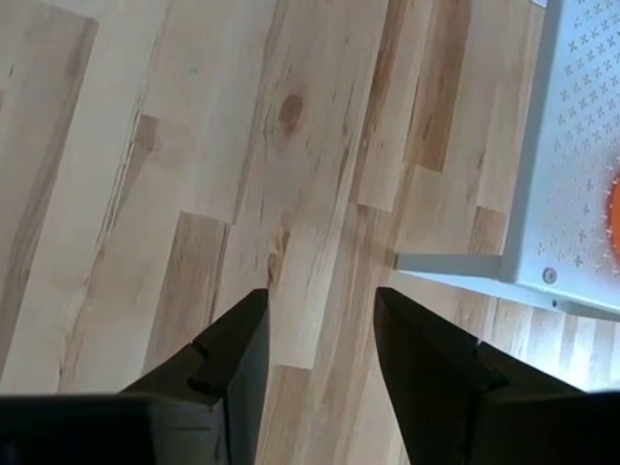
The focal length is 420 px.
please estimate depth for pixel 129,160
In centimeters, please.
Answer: 30.1 cm.
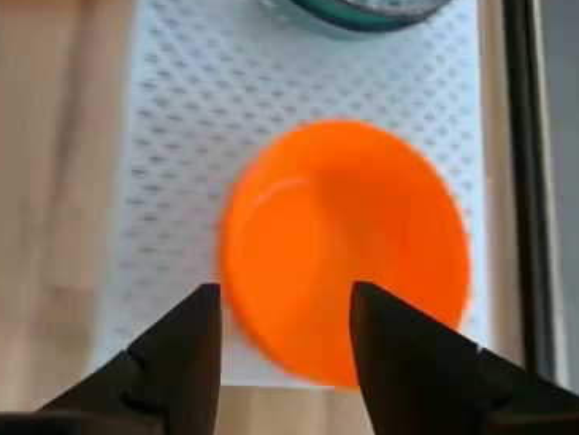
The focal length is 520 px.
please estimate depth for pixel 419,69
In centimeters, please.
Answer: 32.8 cm.
